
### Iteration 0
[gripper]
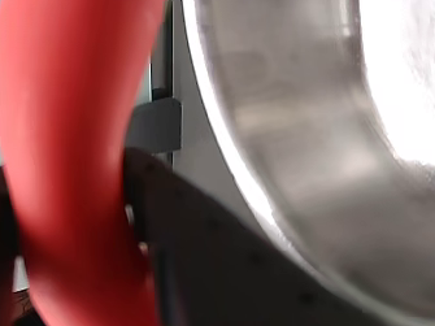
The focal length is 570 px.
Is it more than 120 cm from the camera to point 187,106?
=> No.

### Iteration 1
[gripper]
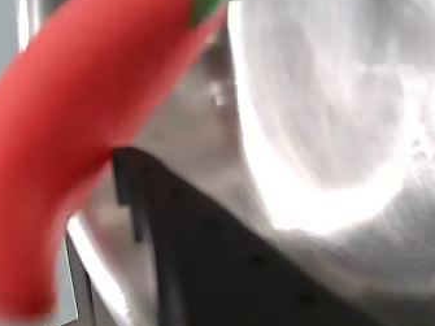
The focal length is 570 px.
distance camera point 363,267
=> 23.2 cm.
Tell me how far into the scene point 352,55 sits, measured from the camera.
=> 21.5 cm.
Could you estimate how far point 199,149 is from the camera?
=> 26.8 cm.

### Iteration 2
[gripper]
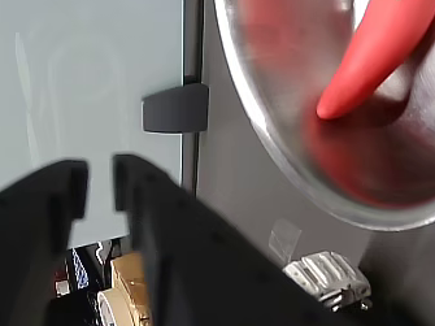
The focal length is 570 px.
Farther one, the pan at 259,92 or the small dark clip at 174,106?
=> The small dark clip.
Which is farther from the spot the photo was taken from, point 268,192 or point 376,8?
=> Point 268,192.
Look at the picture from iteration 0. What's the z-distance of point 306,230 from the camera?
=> 24.5 cm.
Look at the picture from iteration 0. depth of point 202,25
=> 26.0 cm.
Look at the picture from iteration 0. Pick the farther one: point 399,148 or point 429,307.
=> Point 399,148.
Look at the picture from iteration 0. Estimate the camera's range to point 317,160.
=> 27.3 cm.
